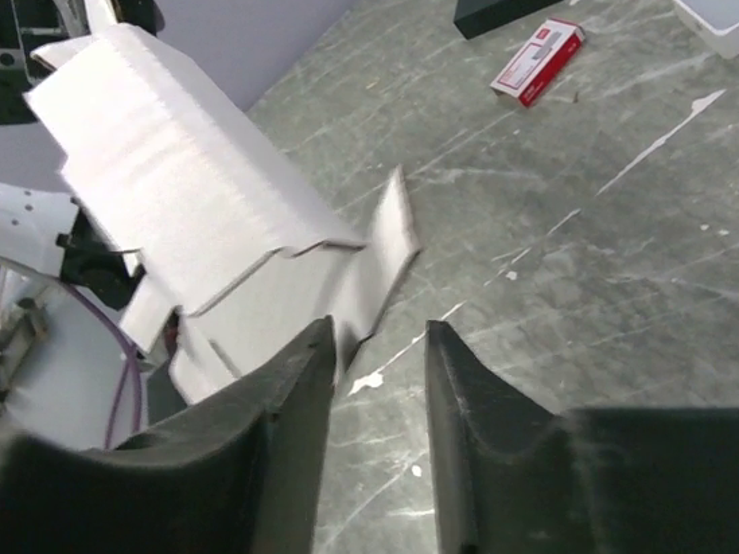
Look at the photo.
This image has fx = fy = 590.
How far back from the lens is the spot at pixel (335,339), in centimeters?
Around 14.9 centimeters.
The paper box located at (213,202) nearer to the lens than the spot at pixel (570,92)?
Yep.
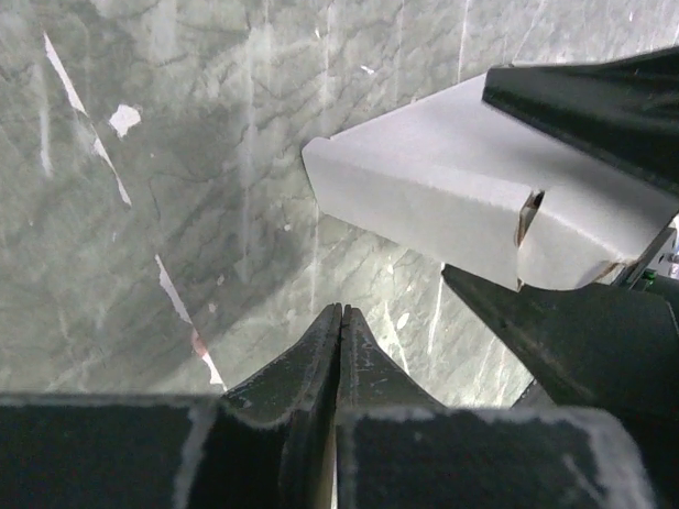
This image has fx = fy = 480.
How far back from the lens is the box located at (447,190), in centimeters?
Around 11.9 centimeters.
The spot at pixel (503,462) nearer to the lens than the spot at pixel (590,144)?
Yep.
